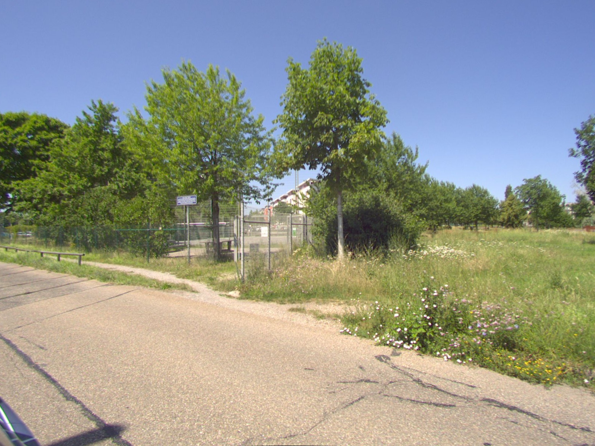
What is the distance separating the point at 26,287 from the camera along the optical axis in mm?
9819

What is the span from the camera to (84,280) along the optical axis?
11000 mm

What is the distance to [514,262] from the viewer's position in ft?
37.3

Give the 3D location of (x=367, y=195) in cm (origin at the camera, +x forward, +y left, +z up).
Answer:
(1403, -264, 101)

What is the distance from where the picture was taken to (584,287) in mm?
7109

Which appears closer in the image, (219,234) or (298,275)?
(298,275)

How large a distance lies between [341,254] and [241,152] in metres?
8.12

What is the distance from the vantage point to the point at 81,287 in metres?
9.80

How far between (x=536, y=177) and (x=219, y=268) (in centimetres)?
4780

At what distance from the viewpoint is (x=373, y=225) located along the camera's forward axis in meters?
13.2

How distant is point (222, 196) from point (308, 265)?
10.4 meters

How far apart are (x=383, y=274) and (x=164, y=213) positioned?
45.9 ft

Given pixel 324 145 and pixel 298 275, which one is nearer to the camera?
pixel 298 275

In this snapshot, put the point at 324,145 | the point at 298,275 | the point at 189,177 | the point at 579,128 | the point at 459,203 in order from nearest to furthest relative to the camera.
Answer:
the point at 298,275
the point at 324,145
the point at 189,177
the point at 579,128
the point at 459,203

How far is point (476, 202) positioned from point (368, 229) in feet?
220

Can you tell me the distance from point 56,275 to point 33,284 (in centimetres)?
255

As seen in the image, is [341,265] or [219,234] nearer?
[341,265]

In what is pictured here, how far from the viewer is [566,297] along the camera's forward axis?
19.5 feet

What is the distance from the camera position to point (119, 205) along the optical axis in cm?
2290

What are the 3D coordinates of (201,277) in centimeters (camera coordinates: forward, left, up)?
(1179, 306, -169)

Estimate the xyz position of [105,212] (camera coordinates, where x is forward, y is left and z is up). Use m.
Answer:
(22.73, 11.81, 0.66)

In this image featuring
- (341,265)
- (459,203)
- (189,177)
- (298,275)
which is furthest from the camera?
(459,203)

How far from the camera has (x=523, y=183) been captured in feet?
159
